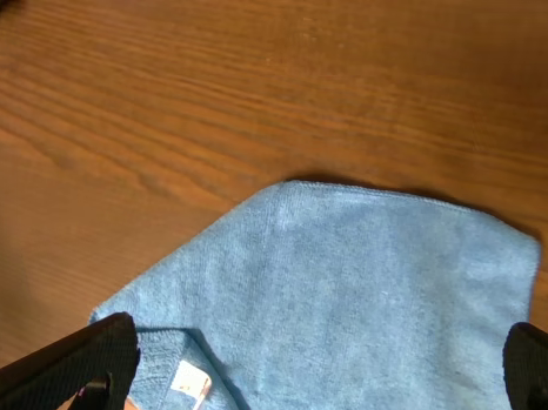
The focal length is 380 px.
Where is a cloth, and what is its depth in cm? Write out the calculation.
Location: (341, 300)
Opposite edges: (105, 302), (528, 302)
Apparent span = 528 - 105 = 423 px
True span ≈ 29.7 cm
Distance from the camera = focal length × true span / apparent span = 380 × 29.7 / 423 = 26.7 cm
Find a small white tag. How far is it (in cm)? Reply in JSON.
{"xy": [193, 382], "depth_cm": 26.1}
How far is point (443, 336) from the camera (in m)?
0.24
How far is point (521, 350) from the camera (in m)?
0.09
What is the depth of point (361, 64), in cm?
26.7
